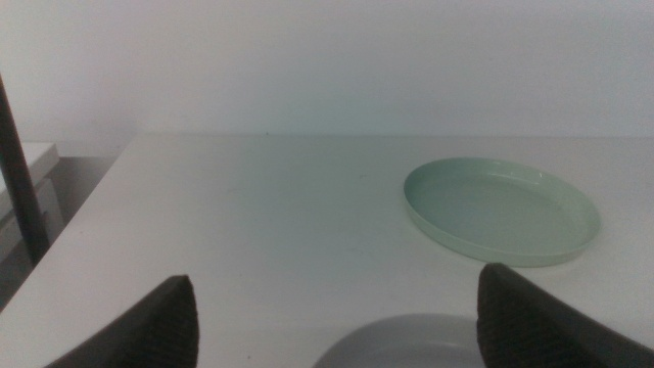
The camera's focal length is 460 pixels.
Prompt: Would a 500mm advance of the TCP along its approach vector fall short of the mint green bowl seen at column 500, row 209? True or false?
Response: False

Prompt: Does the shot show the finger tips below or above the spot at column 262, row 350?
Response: Above

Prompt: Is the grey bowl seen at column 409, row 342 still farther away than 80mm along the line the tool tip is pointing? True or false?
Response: True

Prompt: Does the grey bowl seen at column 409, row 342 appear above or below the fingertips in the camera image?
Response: Below

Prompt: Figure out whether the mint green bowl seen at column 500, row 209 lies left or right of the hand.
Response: Right

